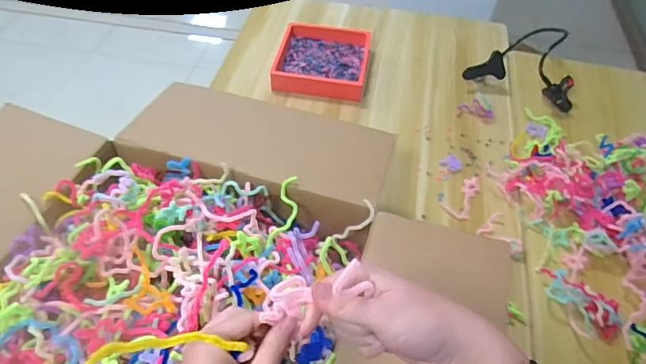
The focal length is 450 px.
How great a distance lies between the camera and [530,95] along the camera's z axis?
1.352 m

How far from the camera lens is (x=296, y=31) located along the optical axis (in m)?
1.435

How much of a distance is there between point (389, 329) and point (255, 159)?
0.735 metres

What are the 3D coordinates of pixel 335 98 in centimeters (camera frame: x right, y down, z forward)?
(3.5, -23.9, 128.5)

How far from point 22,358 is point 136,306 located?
0.156 meters

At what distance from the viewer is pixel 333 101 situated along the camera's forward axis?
1.271 meters

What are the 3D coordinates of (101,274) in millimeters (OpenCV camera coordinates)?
(-324, 136, 656)

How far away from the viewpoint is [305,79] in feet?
4.168

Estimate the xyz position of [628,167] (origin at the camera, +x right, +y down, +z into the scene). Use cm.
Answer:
(75.7, -3.6, 111.2)

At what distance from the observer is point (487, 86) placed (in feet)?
4.596

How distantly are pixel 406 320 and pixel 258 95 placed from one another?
1018 millimetres

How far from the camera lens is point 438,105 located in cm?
129.9

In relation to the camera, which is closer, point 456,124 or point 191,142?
point 191,142

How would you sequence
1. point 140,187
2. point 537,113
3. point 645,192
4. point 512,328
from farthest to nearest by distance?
point 537,113 → point 645,192 → point 512,328 → point 140,187

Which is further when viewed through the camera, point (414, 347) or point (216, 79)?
point (216, 79)

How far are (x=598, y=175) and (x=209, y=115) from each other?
0.921 m

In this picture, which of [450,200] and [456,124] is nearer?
[450,200]

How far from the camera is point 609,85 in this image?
4.967ft

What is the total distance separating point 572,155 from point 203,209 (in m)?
0.869

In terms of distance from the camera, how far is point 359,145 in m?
0.994

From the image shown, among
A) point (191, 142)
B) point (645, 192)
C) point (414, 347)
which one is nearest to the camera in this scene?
point (414, 347)

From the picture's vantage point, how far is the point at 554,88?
4.277 feet

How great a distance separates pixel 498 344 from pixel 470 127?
998 millimetres
